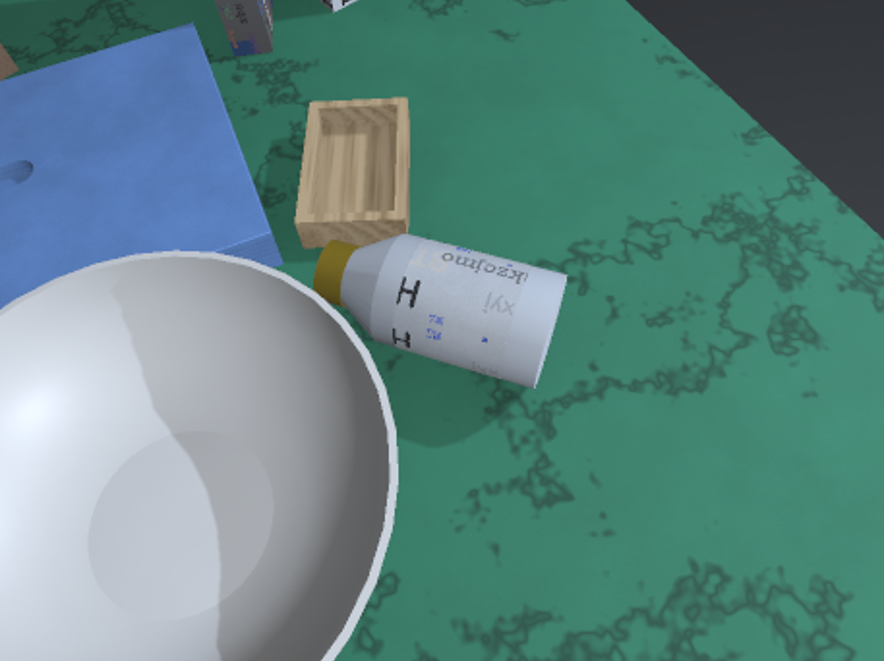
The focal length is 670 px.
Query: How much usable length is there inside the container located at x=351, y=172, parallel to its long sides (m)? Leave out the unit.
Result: 0.077
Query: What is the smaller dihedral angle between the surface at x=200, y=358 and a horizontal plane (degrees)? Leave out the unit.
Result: 41
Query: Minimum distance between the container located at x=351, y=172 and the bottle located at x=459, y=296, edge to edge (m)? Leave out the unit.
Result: 0.019
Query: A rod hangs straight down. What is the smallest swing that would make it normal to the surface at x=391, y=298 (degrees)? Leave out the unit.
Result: 40
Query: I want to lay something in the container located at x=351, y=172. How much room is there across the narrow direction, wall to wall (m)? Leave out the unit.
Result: 0.045
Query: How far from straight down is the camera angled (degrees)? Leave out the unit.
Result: 30
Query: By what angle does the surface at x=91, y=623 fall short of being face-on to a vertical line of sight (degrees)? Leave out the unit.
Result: 10
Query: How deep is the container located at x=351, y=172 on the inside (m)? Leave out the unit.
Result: 0.016
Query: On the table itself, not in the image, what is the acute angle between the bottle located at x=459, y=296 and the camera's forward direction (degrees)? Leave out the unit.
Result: 67
